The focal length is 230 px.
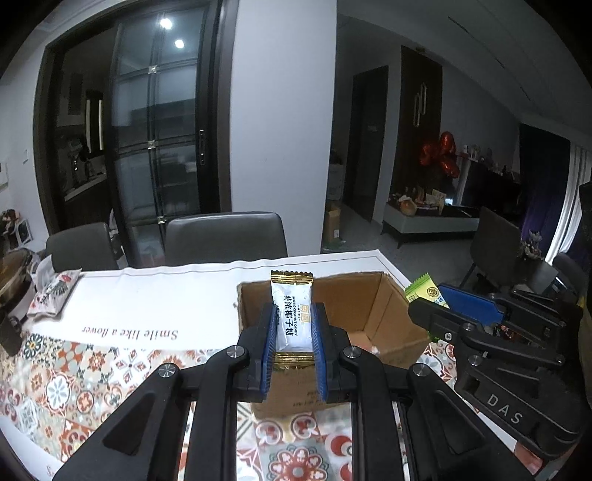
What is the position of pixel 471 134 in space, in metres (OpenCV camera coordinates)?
(2.478, -1.622, 2.108)

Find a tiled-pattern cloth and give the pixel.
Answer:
(93, 374)

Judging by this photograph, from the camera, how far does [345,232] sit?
253.1 centimetres

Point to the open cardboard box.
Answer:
(389, 315)

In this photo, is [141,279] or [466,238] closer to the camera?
[141,279]

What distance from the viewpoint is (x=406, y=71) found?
1.618m

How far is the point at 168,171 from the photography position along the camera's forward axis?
1187mm

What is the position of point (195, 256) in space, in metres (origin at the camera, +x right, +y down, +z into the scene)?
(-0.285, 0.014, 0.625)

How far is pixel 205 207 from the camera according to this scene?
4.393 ft

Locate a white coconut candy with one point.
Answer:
(292,318)

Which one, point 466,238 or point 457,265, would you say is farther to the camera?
point 466,238

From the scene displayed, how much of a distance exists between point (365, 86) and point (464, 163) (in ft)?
5.581

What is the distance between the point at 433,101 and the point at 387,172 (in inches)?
43.75

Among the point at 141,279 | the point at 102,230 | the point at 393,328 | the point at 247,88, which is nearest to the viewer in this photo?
the point at 393,328

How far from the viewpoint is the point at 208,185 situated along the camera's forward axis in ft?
4.189

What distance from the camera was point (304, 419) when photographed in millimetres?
266

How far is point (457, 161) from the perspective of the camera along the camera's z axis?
86.77 inches

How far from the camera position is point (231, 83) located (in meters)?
0.937

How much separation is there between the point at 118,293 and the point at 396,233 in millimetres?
2520

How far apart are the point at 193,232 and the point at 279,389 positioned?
1.767 feet
